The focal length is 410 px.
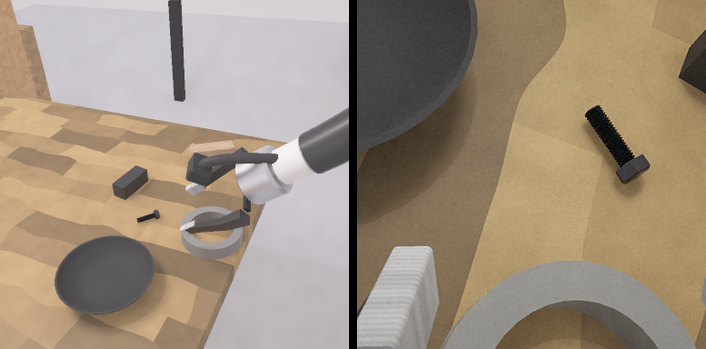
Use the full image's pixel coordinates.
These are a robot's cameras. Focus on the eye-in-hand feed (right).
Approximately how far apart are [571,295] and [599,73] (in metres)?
0.135

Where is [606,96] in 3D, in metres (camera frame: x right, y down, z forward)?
(0.042, -0.045, 0.233)

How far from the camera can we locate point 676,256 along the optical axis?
20.3 centimetres

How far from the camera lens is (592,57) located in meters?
0.242

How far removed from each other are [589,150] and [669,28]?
120mm

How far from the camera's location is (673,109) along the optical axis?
0.796 feet

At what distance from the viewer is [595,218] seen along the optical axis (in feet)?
0.655

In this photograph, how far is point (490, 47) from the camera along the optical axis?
0.736 feet

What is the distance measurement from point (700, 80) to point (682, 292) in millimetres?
129

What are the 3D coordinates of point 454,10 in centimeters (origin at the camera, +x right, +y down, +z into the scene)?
(-3.7, -7.8, 19.7)

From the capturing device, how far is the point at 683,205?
0.711ft

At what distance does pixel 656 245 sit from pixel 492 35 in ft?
0.465

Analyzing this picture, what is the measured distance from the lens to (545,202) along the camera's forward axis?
0.642ft

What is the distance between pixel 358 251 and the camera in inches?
6.51

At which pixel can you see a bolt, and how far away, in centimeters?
(616, 146), 20.6 centimeters
